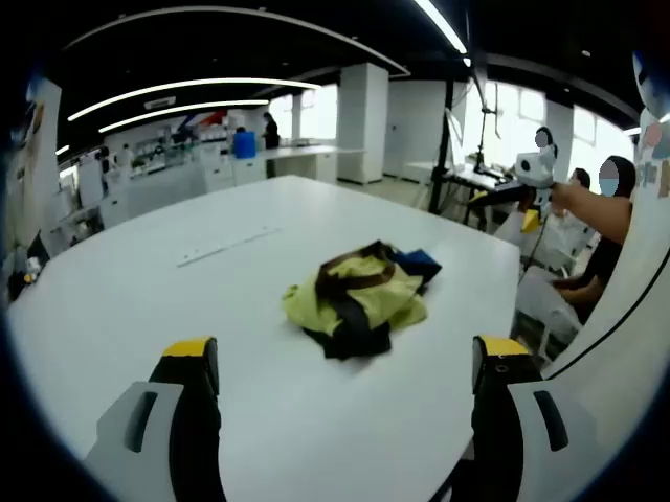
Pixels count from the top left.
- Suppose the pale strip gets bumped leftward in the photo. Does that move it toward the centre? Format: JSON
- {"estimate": "no"}
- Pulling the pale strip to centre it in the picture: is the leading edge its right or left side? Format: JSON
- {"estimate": "right"}
